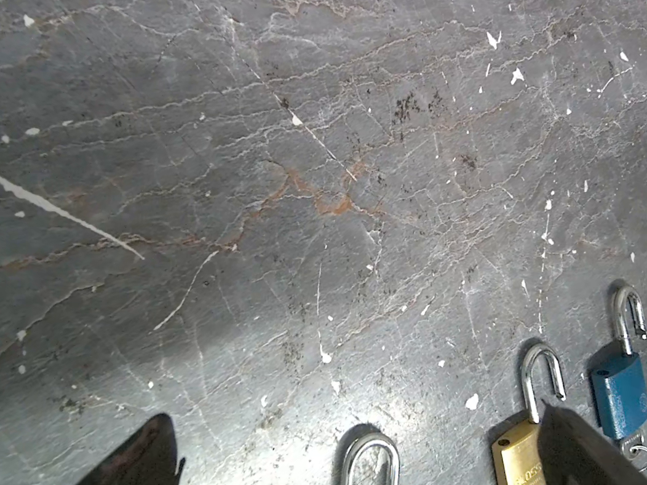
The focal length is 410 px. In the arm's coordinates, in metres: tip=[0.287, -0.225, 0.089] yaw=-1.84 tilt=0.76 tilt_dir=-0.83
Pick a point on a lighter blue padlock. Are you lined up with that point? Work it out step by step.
Lighter blue padlock: at (622, 395)
Going straight down, the gripper lands at: (271, 373)
Error right in the picture ≈ 0.202 m
Error up in the picture ≈ -0.029 m
Picture right, in the arm's axes = (cos(yaw), sin(yaw)) = (cos(-1.84), sin(-1.84)) = (-0.266, -0.964)
Picture up, in the arm's axes = (-sin(yaw), cos(yaw)) = (0.964, -0.266)
Move = error right × picture right + error up × picture up = 0.202 × (-0.266, -0.964) + (-0.029) × (0.964, -0.266) = (-0.082, -0.187) m
Goal = tip + move = (0.287, -0.225) + (-0.082, -0.187) = (0.205, -0.412) m
Length of the move = √((-0.082)² + (-0.187)²) = 0.204 m
Lined up (within 0.02 m)? 0.204 ≥ 0.02, so no
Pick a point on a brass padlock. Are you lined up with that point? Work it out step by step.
Brass padlock: at (516, 463)
Going straight down, the gripper lands at: (271, 373)
Error right in the picture ≈ 0.122 m
Error up in the picture ≈ -0.050 m
Picture right, in the arm's axes = (cos(yaw), sin(yaw)) = (cos(-1.84), sin(-1.84)) = (-0.266, -0.964)
Picture up, in the arm's axes = (-sin(yaw), cos(yaw)) = (0.964, -0.266)
Move = error right × picture right + error up × picture up = 0.122 × (-0.266, -0.964) + (-0.050) × (0.964, -0.266) = (-0.081, -0.104) m
Goal = tip + move = (0.287, -0.225) + (-0.081, -0.104) = (0.206, -0.329) m
Length of the move = √((-0.081)² + (-0.104)²) = 0.132 m
Lined up (within 0.02 m)? 0.132 ≥ 0.02, so no
